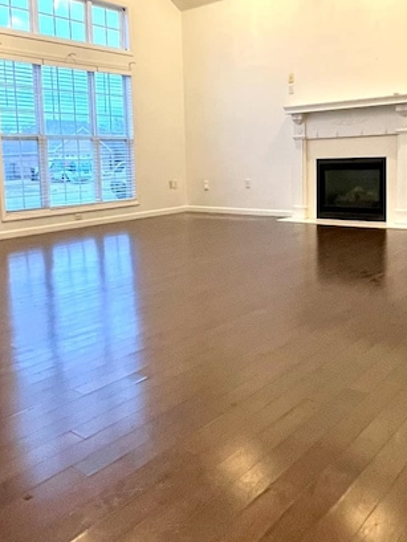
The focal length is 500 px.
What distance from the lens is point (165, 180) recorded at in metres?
7.50

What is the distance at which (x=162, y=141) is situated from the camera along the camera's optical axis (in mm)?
7355

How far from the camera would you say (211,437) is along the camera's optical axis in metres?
1.59

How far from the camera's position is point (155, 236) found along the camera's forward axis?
543cm

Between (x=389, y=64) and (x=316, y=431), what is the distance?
17.4 ft

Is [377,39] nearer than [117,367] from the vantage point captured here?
No

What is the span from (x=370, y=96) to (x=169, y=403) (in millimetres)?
5236

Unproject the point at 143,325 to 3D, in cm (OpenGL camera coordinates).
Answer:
(-31, -27, -263)

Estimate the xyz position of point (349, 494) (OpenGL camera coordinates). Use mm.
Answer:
(360, -546, -1325)

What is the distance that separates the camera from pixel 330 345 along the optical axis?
2284 mm

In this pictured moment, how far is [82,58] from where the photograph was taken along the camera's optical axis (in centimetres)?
606

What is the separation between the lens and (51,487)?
138 cm

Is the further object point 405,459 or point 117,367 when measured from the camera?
point 117,367

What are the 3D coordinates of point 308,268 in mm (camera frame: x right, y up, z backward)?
(778, 39, -3777)

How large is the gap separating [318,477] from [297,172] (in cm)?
556

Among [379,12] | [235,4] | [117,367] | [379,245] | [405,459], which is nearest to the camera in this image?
[405,459]

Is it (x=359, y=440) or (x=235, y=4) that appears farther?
(x=235, y=4)

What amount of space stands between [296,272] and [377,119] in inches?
122

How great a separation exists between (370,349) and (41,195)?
188 inches

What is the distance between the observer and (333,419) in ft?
5.50

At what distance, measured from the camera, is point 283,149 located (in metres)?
6.69

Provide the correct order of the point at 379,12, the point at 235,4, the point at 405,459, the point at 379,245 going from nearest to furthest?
the point at 405,459, the point at 379,245, the point at 379,12, the point at 235,4

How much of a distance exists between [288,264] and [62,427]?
258 centimetres
